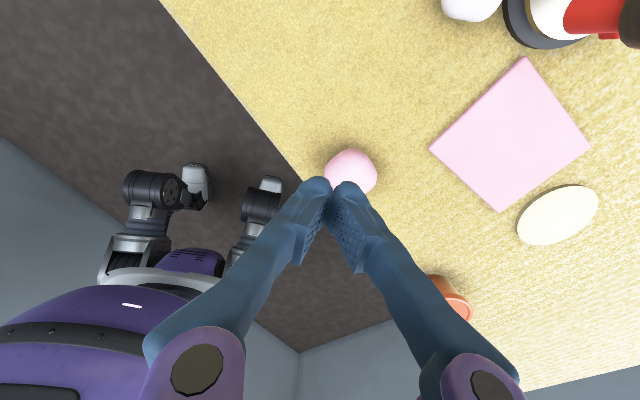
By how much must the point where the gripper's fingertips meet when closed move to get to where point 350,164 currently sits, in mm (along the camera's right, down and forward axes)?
(27, -37, 123)

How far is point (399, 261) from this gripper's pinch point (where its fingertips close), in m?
0.055

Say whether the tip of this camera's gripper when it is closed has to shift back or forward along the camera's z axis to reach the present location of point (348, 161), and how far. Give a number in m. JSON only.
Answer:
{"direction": "forward", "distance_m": 0.124}

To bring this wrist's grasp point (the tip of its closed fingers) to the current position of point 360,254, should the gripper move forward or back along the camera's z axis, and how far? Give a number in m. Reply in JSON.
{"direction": "back", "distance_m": 0.034}

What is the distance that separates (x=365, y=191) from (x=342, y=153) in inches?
1.94

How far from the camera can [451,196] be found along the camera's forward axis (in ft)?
1.073

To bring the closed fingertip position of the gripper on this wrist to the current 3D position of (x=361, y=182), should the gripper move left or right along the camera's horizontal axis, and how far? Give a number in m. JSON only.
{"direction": "right", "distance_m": 0.040}

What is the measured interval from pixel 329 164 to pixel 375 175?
52 mm

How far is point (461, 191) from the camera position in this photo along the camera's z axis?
0.323 m

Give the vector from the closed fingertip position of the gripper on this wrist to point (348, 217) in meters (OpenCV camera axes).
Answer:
(0.008, 0.008, -0.023)

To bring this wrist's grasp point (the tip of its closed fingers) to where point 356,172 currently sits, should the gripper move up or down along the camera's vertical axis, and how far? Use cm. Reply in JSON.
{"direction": "up", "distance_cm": 2.9}

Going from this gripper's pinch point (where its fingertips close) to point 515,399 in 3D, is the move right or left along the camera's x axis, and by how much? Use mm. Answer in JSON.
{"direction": "right", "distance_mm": 39}

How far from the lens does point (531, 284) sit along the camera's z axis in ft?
1.372

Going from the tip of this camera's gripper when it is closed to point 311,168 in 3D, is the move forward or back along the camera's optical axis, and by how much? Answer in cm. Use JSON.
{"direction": "forward", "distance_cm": 17.0}

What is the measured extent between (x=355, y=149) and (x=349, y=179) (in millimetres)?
35

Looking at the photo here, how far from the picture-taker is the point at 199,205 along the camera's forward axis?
1066 mm

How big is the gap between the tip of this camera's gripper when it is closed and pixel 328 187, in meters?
0.018

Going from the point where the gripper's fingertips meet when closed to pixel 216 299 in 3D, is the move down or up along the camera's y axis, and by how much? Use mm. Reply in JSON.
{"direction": "down", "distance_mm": 26}

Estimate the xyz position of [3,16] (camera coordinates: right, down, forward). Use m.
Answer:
(-1.049, -0.608, 0.820)

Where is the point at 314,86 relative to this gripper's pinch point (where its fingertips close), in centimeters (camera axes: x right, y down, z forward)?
(-1.0, -11.8, 12.1)
